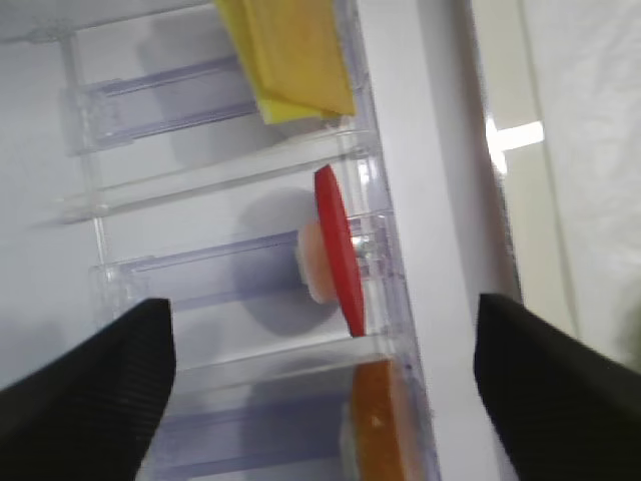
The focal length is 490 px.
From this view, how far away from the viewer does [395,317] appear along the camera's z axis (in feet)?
0.924

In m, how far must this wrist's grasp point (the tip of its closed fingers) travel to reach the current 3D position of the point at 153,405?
0.042

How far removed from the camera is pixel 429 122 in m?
0.277

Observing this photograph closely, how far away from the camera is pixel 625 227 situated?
262 mm

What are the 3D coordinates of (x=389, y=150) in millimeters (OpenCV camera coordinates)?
(39, -38, 280)

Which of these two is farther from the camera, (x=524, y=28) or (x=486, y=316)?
(x=524, y=28)

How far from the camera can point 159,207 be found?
0.978 ft

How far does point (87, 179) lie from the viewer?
304 mm

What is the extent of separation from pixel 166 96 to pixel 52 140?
0.078 meters

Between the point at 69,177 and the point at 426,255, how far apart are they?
221 mm

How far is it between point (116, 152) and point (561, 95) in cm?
25.7

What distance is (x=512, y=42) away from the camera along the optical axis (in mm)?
267

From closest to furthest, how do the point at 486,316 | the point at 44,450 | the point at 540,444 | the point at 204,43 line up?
the point at 44,450
the point at 540,444
the point at 486,316
the point at 204,43

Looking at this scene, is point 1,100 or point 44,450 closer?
point 44,450

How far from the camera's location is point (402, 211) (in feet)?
0.919

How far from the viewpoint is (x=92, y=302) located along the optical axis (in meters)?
0.304

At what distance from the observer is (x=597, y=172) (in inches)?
10.38

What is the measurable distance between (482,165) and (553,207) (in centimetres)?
4.3

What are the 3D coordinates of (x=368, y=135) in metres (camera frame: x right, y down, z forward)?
(0.027, -0.047, 0.281)

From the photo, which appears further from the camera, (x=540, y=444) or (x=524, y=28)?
(x=524, y=28)

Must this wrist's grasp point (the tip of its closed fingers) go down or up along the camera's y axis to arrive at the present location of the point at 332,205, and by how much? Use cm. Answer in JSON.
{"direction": "up", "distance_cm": 3.3}

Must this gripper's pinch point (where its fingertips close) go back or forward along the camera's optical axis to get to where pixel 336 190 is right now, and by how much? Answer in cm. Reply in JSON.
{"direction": "forward", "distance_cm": 11.0}

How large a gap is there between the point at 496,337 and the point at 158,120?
248 millimetres

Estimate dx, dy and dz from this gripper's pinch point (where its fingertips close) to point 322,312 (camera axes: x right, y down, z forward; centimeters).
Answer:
(-0.1, 2.7, 16.5)

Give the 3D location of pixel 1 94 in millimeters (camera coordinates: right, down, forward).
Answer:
(-201, -77, 310)

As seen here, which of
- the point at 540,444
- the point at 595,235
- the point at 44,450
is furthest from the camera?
the point at 595,235

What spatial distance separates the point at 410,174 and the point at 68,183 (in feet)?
0.683
